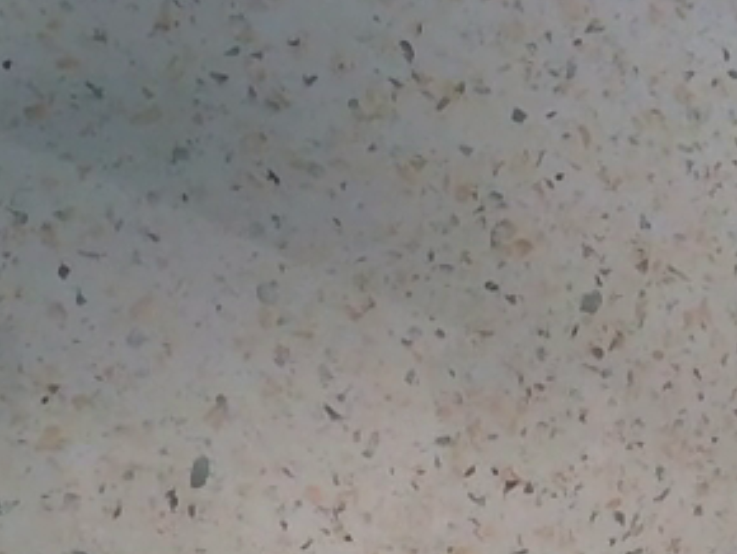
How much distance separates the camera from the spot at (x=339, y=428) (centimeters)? 17.9 cm
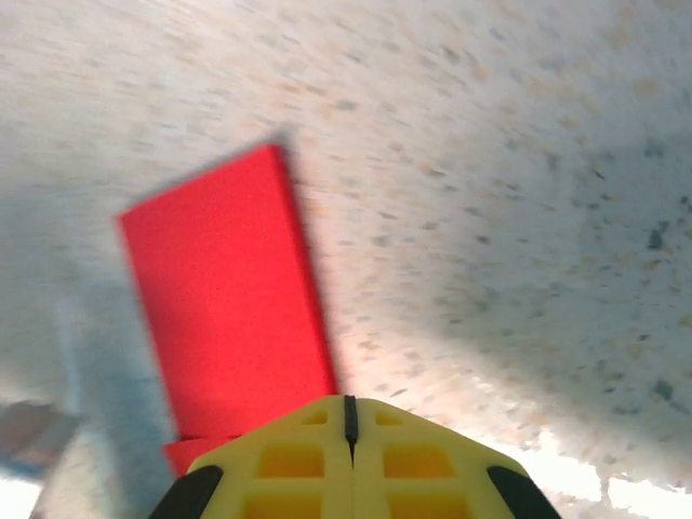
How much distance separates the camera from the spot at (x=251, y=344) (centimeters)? 14.7 cm
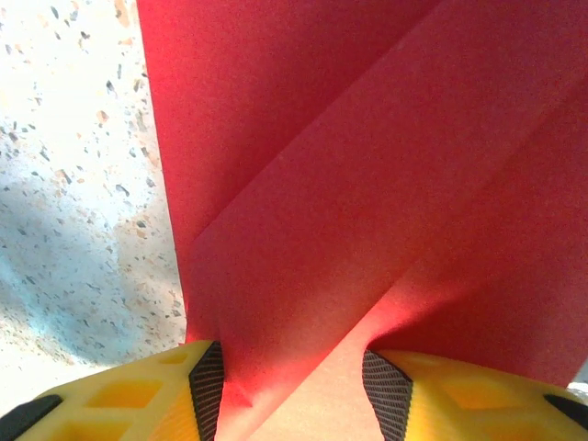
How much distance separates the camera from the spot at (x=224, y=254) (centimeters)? 8.8 cm
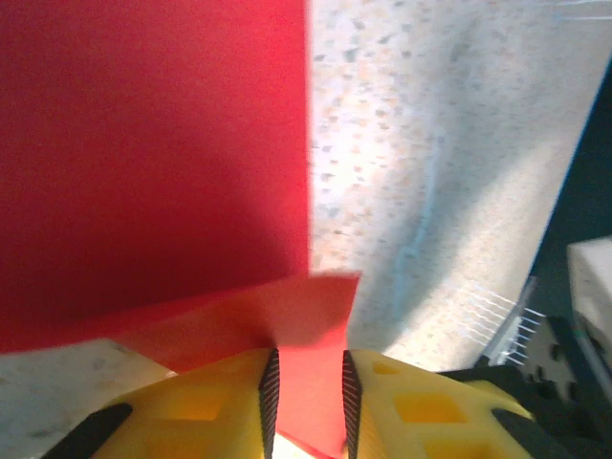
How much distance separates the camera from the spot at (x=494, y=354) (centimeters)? 53.5 cm
